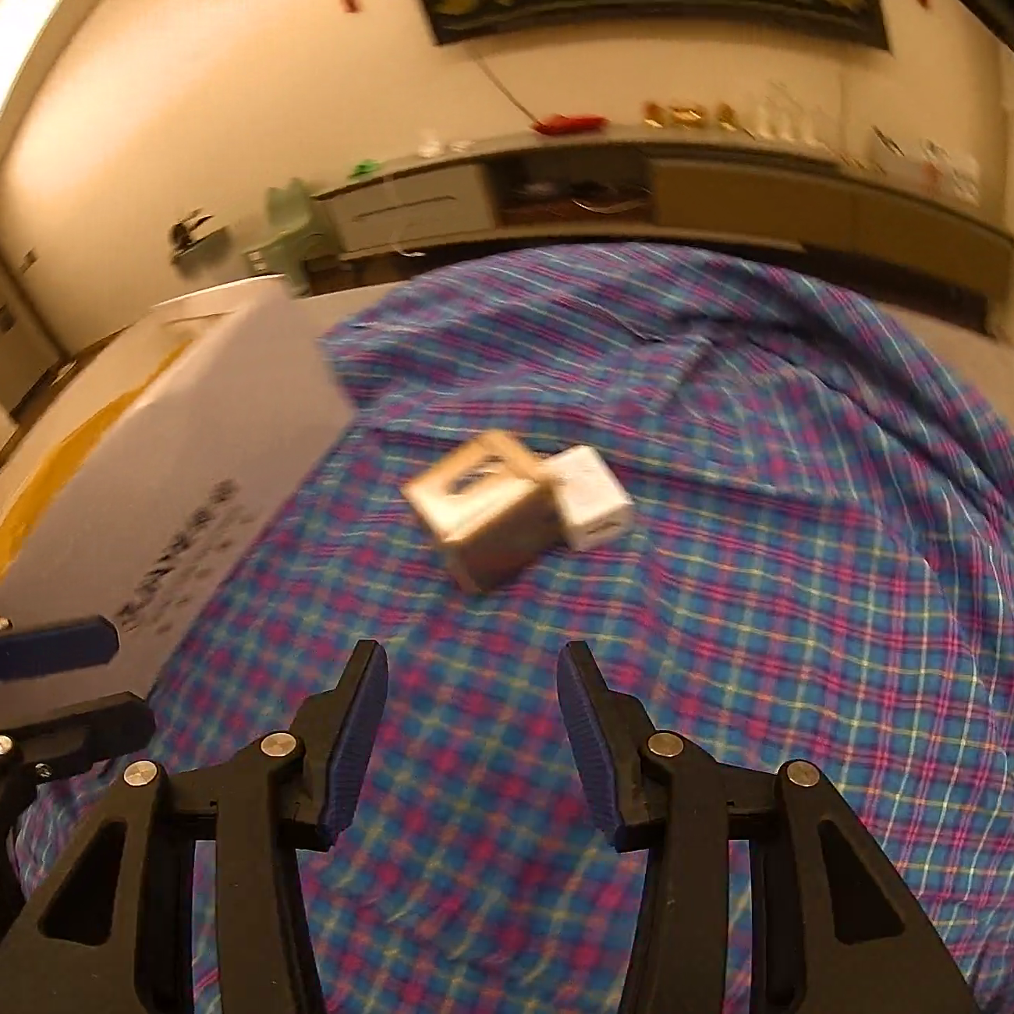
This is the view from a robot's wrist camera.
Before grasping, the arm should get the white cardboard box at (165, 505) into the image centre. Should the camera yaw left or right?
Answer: Left
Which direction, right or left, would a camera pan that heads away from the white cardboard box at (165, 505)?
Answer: Right
